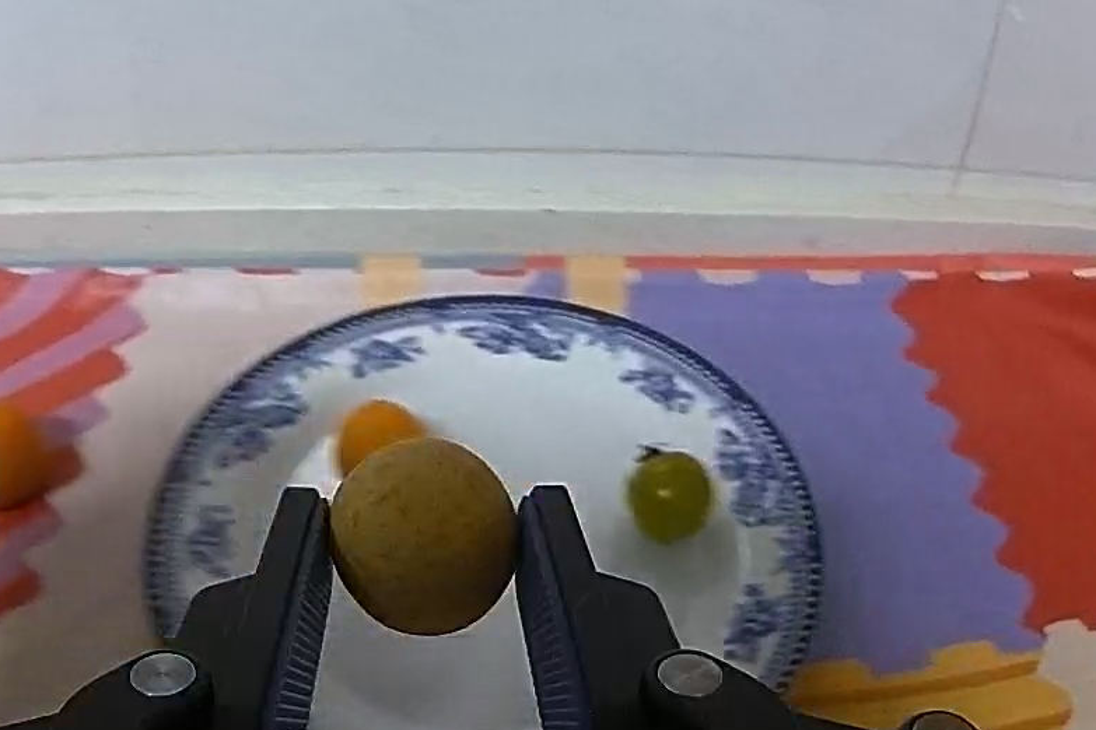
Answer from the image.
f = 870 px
how wide would u say the large yellow-green fruit at (422, 513) is
Measure in centimetres. Answer: 2.2 cm
How far off is the large yellow-green fruit at (422, 513) from whoever took this picture in centimetres? Answer: 10.0 cm
